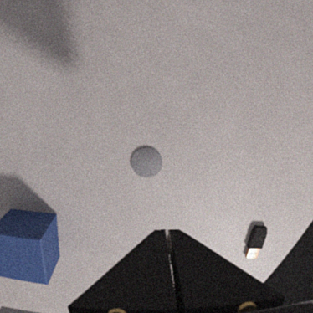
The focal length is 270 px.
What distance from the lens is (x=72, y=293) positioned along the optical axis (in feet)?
0.800

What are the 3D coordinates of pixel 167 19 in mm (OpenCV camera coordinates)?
(9, -108, 192)

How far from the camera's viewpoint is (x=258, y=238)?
0.234 m

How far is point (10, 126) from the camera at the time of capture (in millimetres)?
202

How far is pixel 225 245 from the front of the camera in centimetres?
24.2

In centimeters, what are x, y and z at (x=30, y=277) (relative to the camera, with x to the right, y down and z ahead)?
(-10.2, 9.8, 18.5)

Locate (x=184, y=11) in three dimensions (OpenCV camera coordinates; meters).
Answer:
(0.023, -0.115, 0.191)

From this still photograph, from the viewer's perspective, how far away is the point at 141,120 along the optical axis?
0.209m

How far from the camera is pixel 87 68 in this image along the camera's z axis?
19.7 cm

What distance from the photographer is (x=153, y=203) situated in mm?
226

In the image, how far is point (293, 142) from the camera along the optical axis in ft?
0.731

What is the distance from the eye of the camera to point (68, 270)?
0.237m

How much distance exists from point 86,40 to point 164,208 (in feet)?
0.503
